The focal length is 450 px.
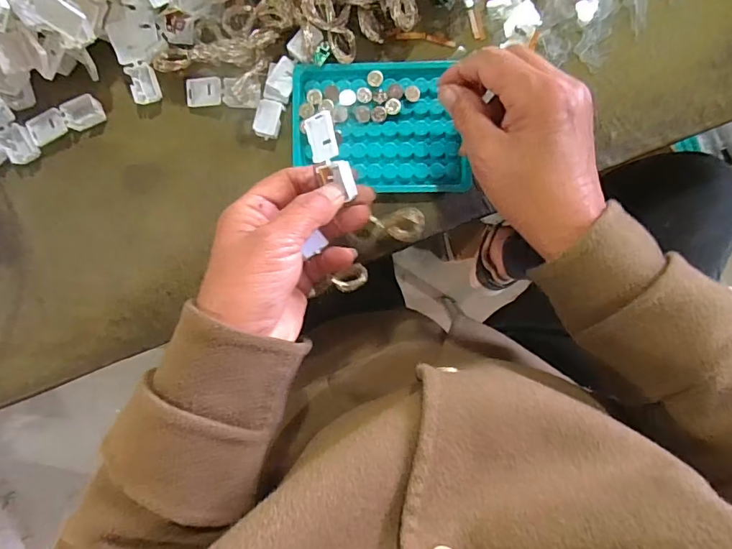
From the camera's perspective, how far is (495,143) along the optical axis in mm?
257

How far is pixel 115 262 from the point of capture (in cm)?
34.0

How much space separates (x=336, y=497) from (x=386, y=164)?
0.229 m

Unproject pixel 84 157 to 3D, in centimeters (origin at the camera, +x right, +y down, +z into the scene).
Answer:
(-21.3, -8.9, 34.0)

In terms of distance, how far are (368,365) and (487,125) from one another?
0.724 ft

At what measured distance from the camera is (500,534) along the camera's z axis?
184 millimetres

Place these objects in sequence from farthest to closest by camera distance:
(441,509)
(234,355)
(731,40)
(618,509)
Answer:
(731,40)
(234,355)
(441,509)
(618,509)

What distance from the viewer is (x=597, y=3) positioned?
0.320 m

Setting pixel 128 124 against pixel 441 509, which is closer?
pixel 441 509

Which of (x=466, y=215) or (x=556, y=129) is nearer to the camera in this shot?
(x=556, y=129)

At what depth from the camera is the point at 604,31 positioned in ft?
1.061

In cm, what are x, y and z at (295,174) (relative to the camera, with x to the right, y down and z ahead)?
(-4.4, -6.3, 28.4)

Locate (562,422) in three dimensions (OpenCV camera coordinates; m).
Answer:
(0.100, 0.075, 0.228)

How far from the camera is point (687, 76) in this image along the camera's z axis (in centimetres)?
32.3

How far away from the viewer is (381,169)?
0.333 m

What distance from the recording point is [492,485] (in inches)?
8.38

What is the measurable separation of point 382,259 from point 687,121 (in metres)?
0.342

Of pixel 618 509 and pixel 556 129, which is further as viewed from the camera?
pixel 556 129

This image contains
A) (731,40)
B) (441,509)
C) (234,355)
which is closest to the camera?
(441,509)

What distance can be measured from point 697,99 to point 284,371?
0.345m

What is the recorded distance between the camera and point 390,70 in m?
0.325

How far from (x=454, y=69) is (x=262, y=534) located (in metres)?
0.264

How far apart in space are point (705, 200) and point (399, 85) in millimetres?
284
